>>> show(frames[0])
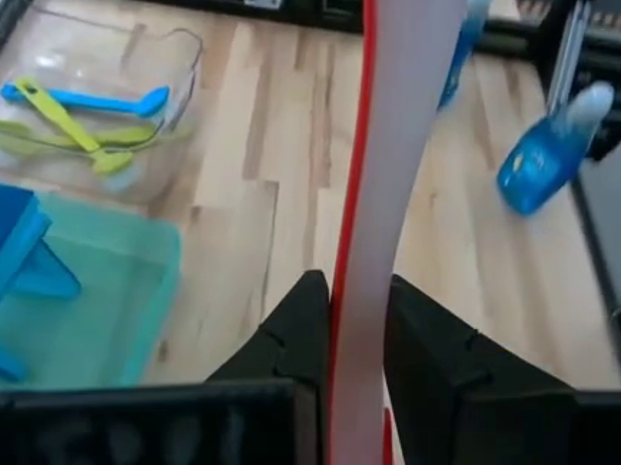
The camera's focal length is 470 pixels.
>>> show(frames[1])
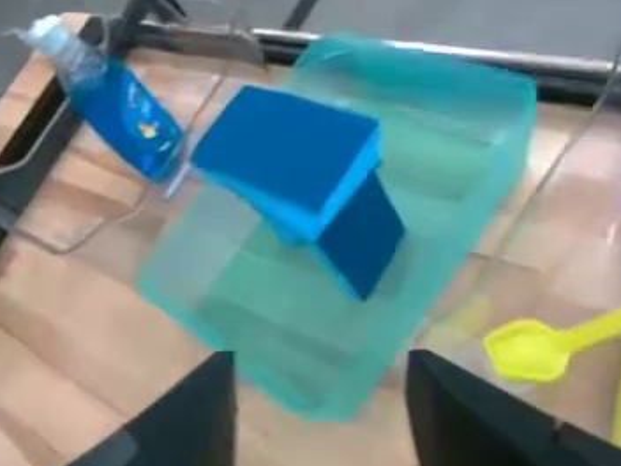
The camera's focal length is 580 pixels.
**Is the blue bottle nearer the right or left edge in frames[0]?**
Right

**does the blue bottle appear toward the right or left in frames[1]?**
Left

